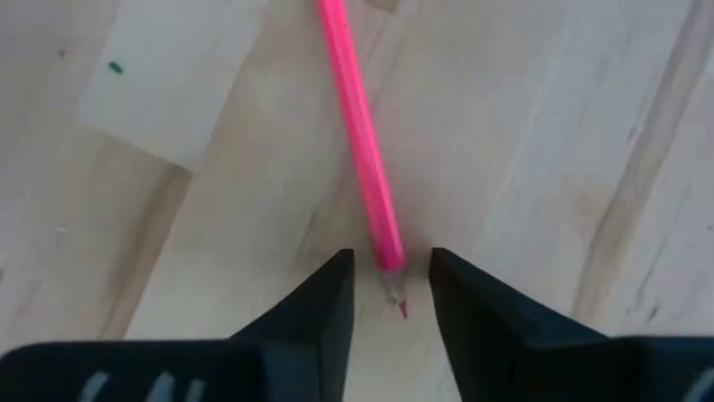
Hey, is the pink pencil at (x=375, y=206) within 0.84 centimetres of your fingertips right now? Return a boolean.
false
